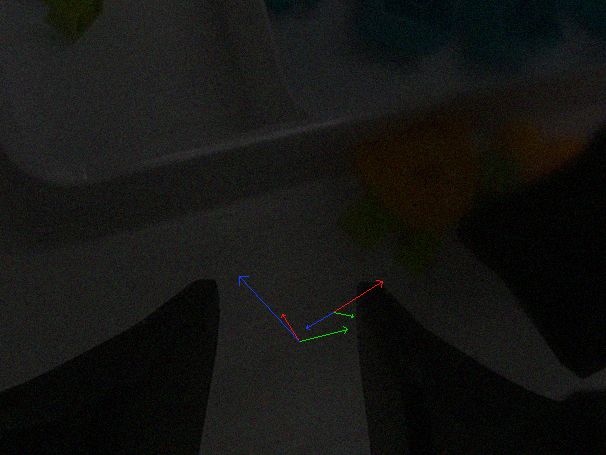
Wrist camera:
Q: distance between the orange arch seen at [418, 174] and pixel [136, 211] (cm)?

~10.7 cm

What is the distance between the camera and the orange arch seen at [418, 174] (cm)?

~23.2 cm

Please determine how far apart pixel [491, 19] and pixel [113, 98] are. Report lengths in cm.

~14.8 cm

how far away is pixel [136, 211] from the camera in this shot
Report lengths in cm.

~20.3 cm

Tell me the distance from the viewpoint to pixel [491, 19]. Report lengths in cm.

~23.2 cm

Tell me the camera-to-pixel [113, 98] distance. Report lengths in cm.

~20.4 cm

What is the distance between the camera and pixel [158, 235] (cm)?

~20.4 cm

